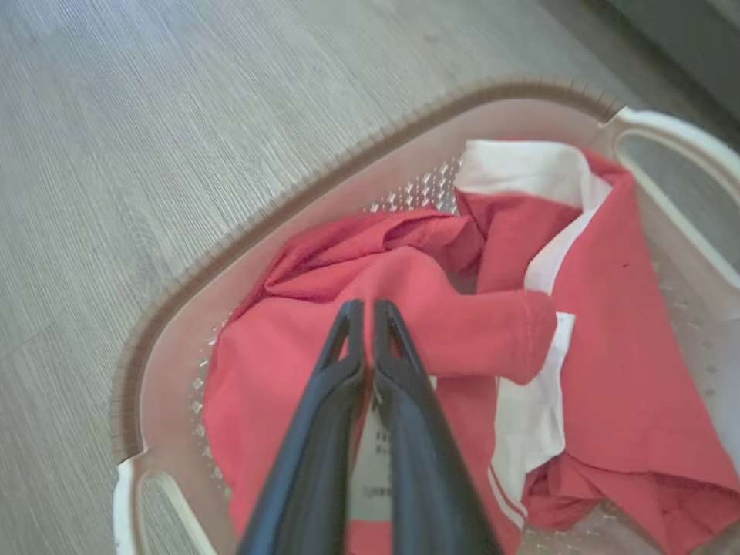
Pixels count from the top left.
Query: Please estimate how far the spot at (296, 206) lies from the spot at (607, 379). In cm, please. Tell me briefly.
Result: ~16.0 centimeters
Query: What's the depth of the spot at (347, 253) in this frame (cm)? Answer in a sentence.
Result: The spot at (347, 253) sits about 19.5 centimeters away.
Query: Give me the range from the camera to the spot at (84, 362). In cm, please. Answer in a sentence.
Result: It's about 34.5 centimeters away.
Query: Taking the spot at (607, 379) as the closer one, how much farther is the spot at (188, 163) (cm)? Answer in a sentence.
Result: The spot at (188, 163) is farther by 21.9 centimeters.
Query: If I'm looking through this camera, how far away is the spot at (296, 206) (cm)? Tell me briefly.
Result: Looks like 19.0 centimeters.
